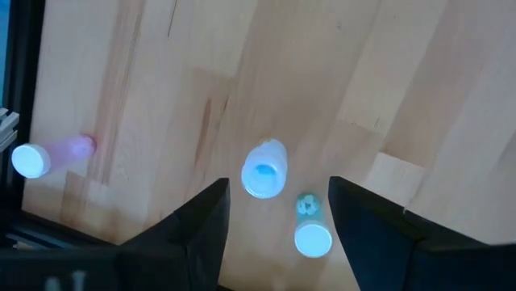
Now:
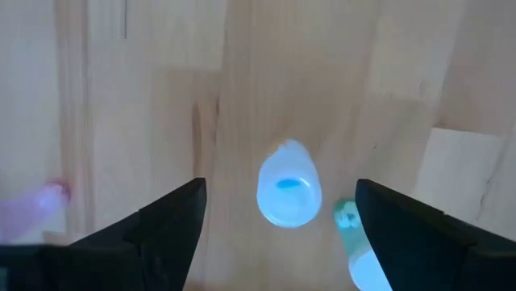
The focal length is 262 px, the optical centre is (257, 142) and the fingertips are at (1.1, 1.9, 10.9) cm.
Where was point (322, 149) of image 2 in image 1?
[297, 151]
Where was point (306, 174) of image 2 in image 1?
[279, 165]
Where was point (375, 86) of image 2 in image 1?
[344, 113]
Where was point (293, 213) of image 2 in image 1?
[263, 189]
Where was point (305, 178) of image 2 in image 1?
[278, 168]
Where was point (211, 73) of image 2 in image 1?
[226, 78]
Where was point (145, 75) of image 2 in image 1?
[177, 70]
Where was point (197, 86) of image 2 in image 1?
[214, 87]
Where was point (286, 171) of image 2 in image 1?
[266, 160]
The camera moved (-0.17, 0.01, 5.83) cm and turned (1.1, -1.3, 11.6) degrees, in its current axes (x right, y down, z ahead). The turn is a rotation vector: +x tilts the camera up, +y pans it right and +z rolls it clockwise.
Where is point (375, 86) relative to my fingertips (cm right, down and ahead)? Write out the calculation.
In image 1: (344, 113)
Lens distortion: small
Without the rotation = (344, 113) rotated by (-1.1, 1.3, -11.6) degrees = (343, 100)
Parallax in x = 343 - 375 = -32 px
Pixels from centre = 343 - 257 = 86 px
Depth = (focal length * move right - pixels from centre * move ahead) / parallax = (262 * (-0.17) - 86 * 5.83) / (-32) = (-44.54 - 501.38) / (-32) = -545.92 / (-32) = 17.1 cm
Right of the camera = (x - centre x) * depth / focal length = (375 - 257) * 17.1 / 262 = 7.7 cm
Down from the camera = (y - centre y) * depth / focal length = (86 - 142) * 17.1 / 262 = -3.7 cm
From the fingertips = (right, down, depth) - fingertips = (7.7, -3.7, 17.1) - (1.1, 1.9, 10.9) = (6.6, -5.6, 6.2) cm
Is that point where the fingertips would close? no
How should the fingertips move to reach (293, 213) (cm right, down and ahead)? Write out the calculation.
In image 1: (263, 189)
Lens distortion: small
Without the rotation = (263, 189) rotated by (-1.1, 1.3, -11.6) degrees = (279, 191)
Parallax in y = 191 - 213 = -22 px
Pixels from centre = 191 - 142 = 49 px
Depth = (focal length * move down - pixels from centre * move ahead) / parallax = (262 * 0.01 - 49 * 5.83) / (-22) = (2.62 - 285.67) / (-22) = -283.05 / (-22) = 12.9 cm
Right of the camera = (x - centre x) * depth / focal length = (293 - 257) * 12.9 / 262 = 1.8 cm
Down from the camera = (y - centre y) * depth / focal length = (213 - 142) * 12.9 / 262 = 3.5 cm
From the fingertips = (right, down, depth) - fingertips = (1.8, 3.5, 12.9) - (1.1, 1.9, 10.9) = (0.7, 1.6, 2.0) cm
Is that point where the fingertips would close? no
